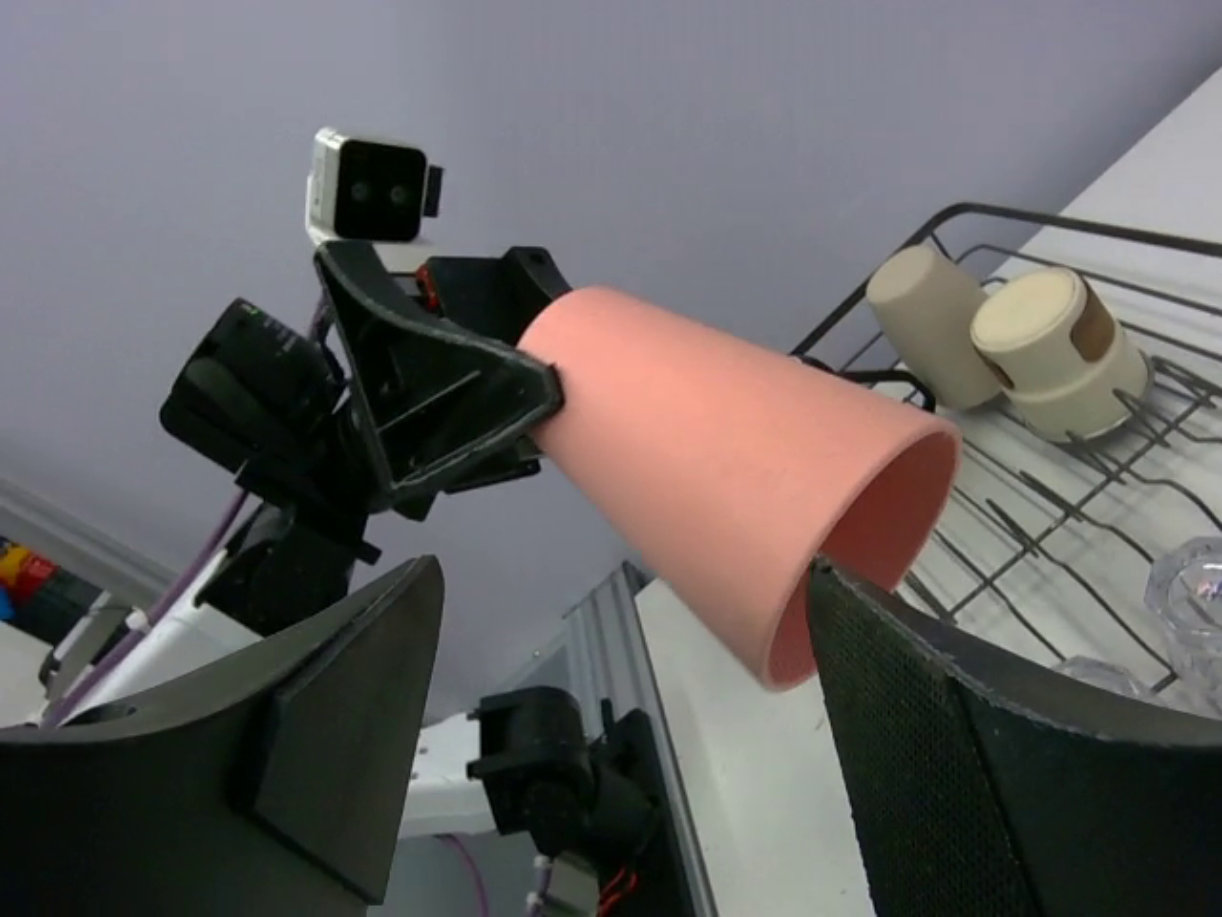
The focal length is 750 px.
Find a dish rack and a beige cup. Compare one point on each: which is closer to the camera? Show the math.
Dish rack: pixel (1051, 535), depth: about 45.8 cm
Beige cup: pixel (1054, 344), depth: about 41.3 cm
Depths: 41.3 < 45.8
Closer to the camera: beige cup
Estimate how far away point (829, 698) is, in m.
0.137
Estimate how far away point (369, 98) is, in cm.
55.8
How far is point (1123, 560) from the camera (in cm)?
41.6
